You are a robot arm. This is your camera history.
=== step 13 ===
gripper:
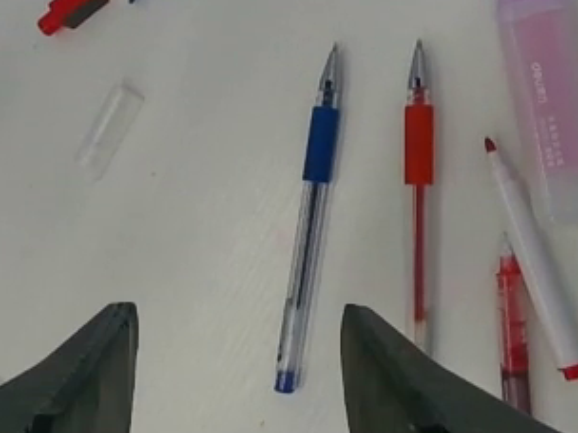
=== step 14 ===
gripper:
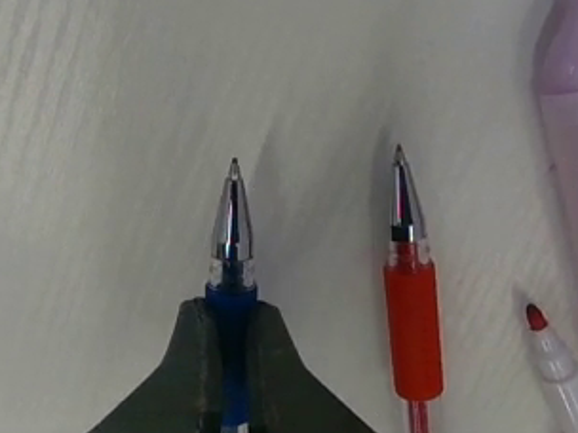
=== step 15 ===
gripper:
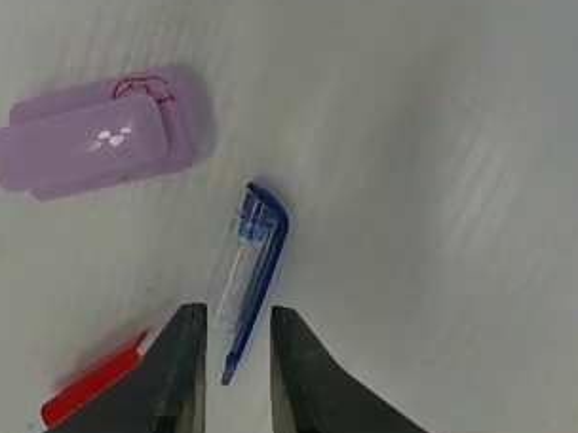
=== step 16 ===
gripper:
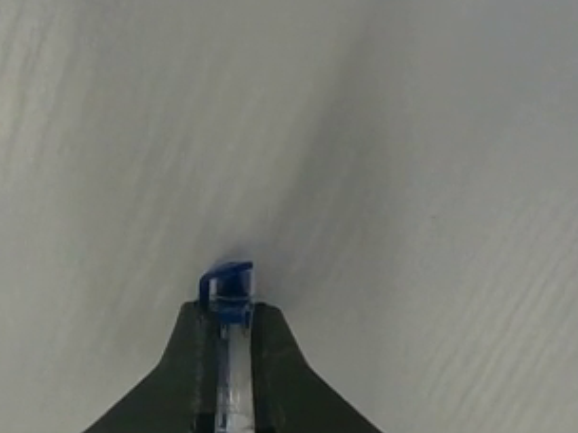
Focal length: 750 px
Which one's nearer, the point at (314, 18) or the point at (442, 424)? The point at (314, 18), it seems.
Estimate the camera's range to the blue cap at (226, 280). That's 14.6 cm.
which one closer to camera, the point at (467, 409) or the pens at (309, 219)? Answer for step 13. Looks like the point at (467, 409).
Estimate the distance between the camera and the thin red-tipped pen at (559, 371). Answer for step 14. Maybe 16.0 cm.
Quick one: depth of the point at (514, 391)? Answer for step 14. Roughly 16.5 cm.
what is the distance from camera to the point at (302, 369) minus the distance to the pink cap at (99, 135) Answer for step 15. I'd say -5.4 cm.
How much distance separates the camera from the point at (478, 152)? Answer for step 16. About 14.4 cm from the camera.
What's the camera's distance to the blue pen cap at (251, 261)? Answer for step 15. The depth is 17.7 cm.
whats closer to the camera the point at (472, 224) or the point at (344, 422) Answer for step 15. The point at (344, 422), it seems.
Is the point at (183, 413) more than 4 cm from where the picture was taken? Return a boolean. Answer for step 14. true
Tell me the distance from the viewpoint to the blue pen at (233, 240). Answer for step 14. Somewhere near 15.0 cm.
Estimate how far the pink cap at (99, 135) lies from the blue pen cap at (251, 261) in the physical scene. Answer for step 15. They're about 4.6 cm apart.
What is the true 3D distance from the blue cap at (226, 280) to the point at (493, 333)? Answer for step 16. About 5.6 cm apart.
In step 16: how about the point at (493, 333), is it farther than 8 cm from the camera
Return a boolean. true
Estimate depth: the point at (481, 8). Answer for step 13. Around 27.4 cm.
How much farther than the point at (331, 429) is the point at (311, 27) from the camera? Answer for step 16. It's 5.2 cm deeper.
